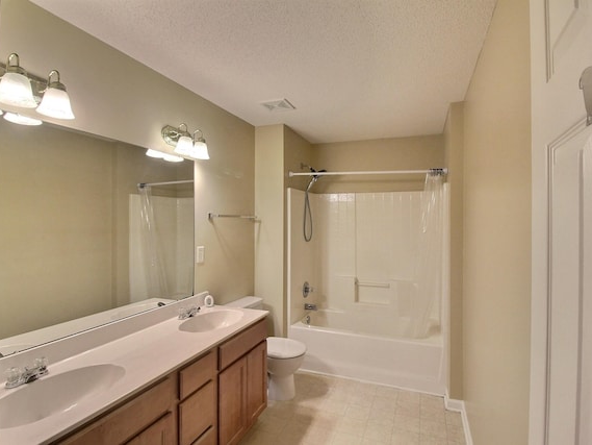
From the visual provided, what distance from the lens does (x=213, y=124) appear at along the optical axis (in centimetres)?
245

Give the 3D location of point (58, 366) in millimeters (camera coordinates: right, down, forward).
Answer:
(-1096, 667, 1354)

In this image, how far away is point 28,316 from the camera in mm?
1351

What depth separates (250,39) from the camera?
5.19 feet

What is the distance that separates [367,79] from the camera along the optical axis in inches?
77.2

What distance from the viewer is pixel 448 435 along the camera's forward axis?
196 centimetres

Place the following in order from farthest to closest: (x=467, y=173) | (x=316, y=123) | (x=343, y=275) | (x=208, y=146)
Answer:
(x=343, y=275) > (x=316, y=123) > (x=208, y=146) > (x=467, y=173)

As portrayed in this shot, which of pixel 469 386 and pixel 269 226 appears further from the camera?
pixel 269 226

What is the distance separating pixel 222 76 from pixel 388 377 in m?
2.93

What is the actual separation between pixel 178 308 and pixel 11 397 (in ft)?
3.29

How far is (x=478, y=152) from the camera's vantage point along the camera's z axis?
1.65 m

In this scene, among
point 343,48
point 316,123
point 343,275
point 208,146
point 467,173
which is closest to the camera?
point 343,48

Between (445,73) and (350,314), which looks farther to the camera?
(350,314)

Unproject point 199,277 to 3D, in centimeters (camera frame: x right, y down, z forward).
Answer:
(-78, 45, 230)

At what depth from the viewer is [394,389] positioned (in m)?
2.54

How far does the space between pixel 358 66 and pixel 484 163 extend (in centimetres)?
98

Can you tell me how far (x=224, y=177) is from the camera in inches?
101

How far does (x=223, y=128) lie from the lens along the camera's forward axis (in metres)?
2.56

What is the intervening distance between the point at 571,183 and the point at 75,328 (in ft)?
6.68

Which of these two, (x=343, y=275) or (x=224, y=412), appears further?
(x=343, y=275)

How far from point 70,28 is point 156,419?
6.45 ft

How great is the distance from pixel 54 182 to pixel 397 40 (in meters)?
1.95

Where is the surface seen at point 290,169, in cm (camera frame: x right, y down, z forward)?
(-5, -58, 305)
